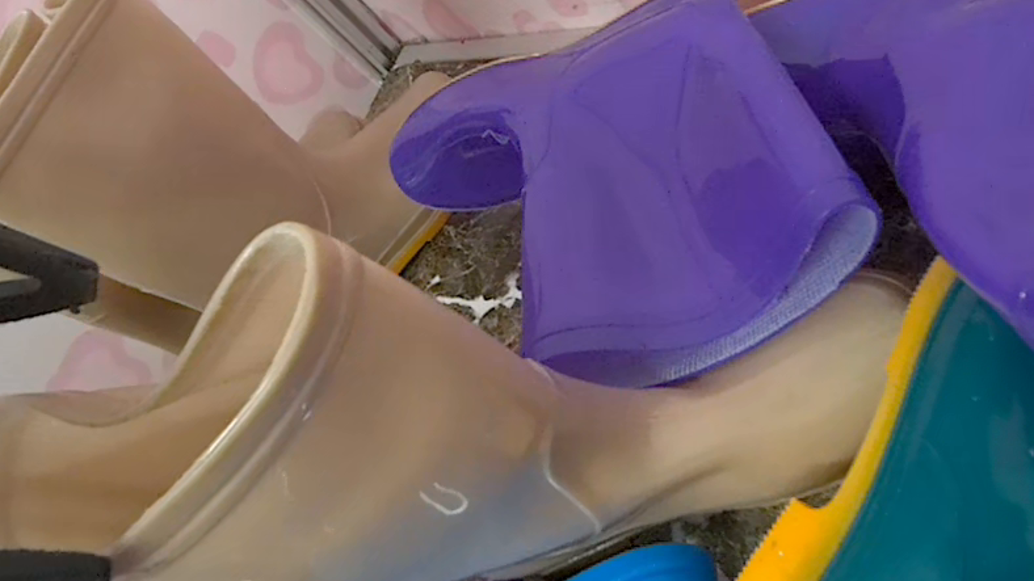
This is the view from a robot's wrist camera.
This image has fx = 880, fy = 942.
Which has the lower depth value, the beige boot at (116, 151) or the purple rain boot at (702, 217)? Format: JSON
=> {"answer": "purple rain boot"}
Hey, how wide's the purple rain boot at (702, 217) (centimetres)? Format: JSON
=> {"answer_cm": 15.3}
